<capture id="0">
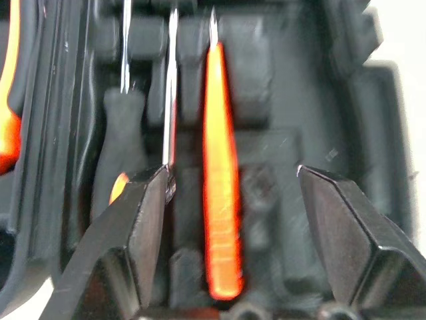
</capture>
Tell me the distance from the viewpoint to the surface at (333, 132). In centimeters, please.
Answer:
12.5 cm
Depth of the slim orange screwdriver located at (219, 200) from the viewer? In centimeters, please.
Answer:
10.4 cm
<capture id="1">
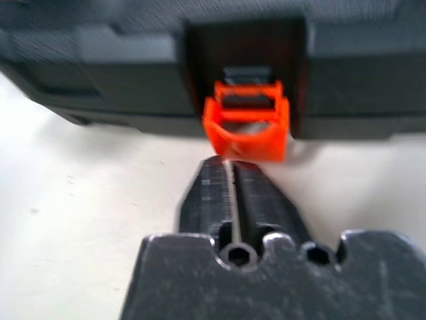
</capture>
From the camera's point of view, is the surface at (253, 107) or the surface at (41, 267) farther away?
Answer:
The surface at (41, 267)
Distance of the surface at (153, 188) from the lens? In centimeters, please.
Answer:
11.9 cm
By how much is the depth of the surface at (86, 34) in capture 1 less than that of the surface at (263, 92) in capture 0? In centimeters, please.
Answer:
2.7 cm
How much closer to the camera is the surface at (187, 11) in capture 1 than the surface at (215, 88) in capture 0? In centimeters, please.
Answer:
3.8 cm
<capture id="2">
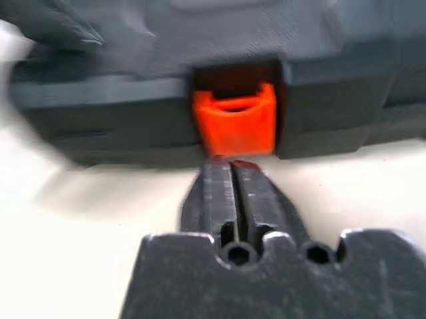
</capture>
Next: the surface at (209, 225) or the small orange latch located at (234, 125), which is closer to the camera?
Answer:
The surface at (209, 225)
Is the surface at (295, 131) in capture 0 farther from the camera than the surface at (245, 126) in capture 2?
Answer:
Yes
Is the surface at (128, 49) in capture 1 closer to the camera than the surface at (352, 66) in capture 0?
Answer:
Yes
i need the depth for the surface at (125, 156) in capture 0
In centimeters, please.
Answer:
10.8 cm
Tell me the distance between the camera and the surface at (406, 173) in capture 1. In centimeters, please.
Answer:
10.0 cm
